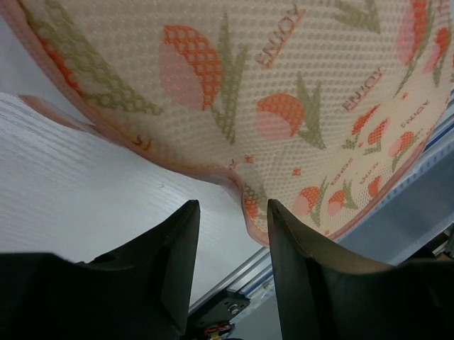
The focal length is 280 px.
The patterned laundry bag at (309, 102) closer than 1.5 inches to the fingertips? Return JSON.
Answer: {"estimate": false}
